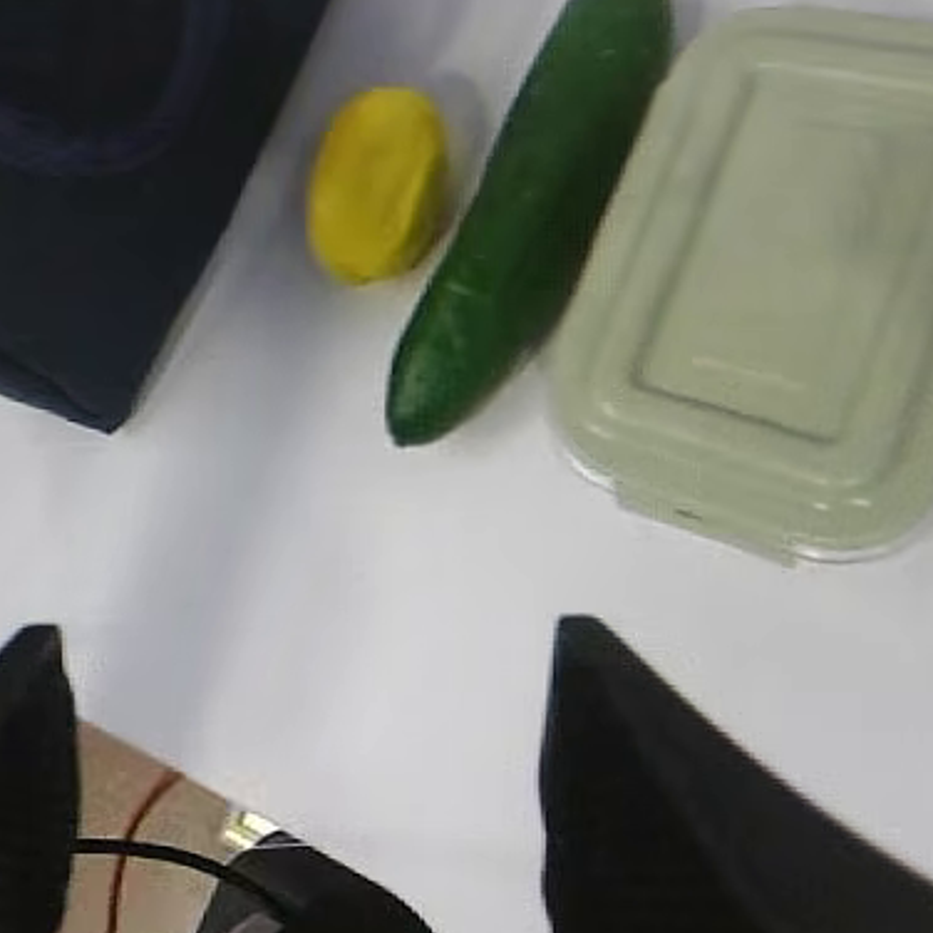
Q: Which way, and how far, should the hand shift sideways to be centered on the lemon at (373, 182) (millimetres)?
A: Right 30 millimetres
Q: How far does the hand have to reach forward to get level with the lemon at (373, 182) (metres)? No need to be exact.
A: About 0.30 metres
